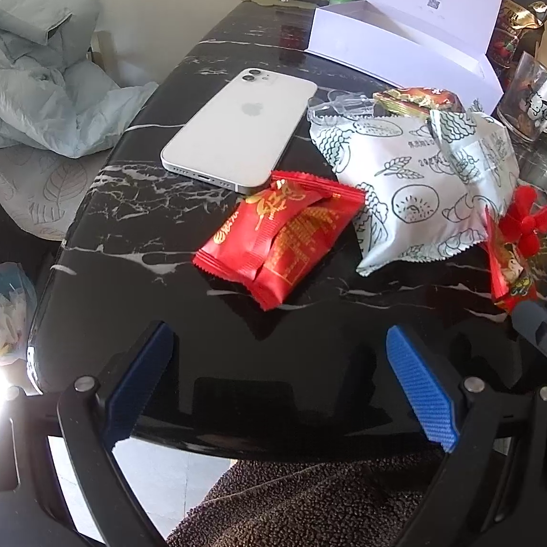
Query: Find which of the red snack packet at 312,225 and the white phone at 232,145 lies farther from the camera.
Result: The white phone, it's more distant.
